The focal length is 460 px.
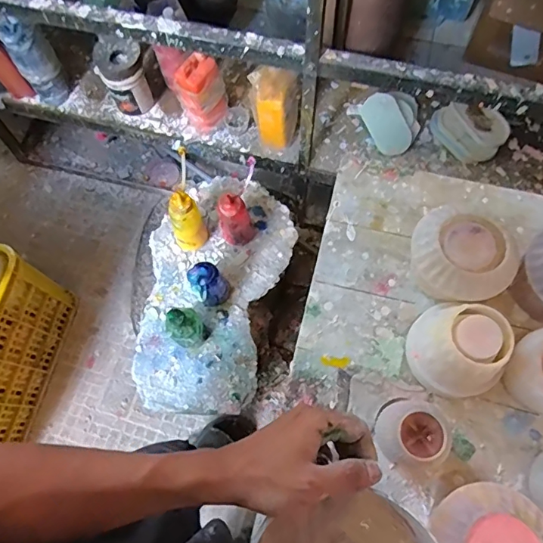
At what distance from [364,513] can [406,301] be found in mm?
307

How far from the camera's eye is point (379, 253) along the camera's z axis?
0.67m

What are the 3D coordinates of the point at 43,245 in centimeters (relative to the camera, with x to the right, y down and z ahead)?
(-74.6, -8.5, 151.5)

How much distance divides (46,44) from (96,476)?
3.797ft

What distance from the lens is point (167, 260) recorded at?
3.505 ft

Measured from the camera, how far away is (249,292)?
105.0 cm

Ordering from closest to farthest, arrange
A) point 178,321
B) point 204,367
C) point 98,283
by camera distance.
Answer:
point 178,321
point 204,367
point 98,283

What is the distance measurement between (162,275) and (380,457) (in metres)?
0.66

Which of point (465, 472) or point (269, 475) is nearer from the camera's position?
point (269, 475)

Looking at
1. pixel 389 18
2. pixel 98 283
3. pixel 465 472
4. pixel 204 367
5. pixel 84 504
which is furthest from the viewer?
pixel 98 283

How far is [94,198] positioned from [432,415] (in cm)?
134.7

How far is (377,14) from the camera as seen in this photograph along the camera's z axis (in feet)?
3.97

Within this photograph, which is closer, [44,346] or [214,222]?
[214,222]

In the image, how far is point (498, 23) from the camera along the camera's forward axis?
136.8cm

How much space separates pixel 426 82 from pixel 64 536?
895 millimetres

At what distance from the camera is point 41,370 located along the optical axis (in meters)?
1.31

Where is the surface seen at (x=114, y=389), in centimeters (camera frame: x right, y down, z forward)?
(-45.9, 34.6, 135.4)

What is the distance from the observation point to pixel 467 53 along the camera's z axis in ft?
5.05

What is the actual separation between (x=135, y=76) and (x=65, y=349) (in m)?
0.81

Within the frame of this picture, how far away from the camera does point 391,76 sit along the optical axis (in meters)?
0.89

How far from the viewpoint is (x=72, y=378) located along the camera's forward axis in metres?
1.35

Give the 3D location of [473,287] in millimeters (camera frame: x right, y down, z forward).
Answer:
(242, 20, 556)

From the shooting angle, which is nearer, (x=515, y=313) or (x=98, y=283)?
(x=515, y=313)
